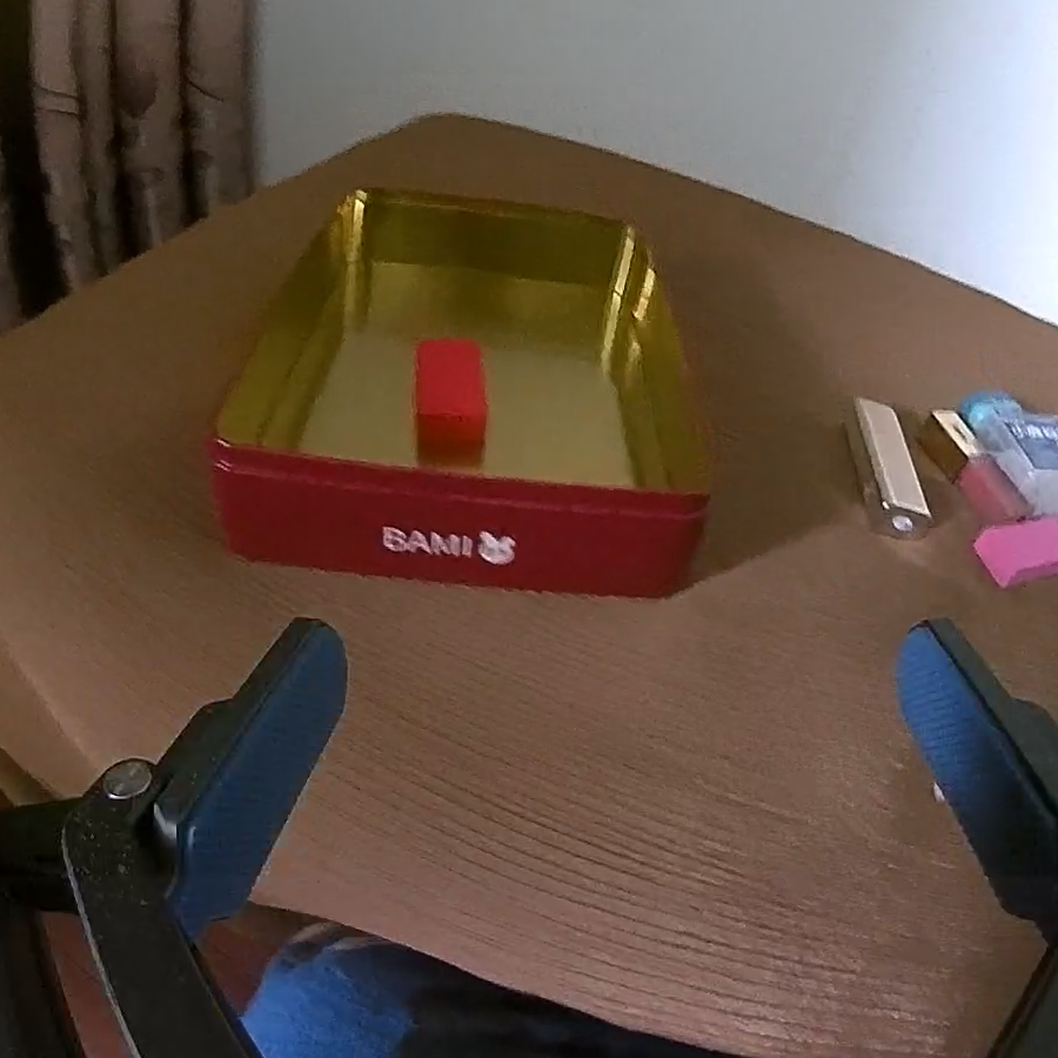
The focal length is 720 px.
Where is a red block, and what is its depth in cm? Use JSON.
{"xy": [448, 370], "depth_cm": 32.8}
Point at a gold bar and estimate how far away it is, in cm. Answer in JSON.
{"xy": [885, 470], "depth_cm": 34.2}
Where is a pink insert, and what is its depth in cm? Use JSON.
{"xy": [1029, 550], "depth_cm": 32.5}
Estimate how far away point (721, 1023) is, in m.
0.152
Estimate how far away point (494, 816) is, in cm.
19.3
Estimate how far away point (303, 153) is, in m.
0.767
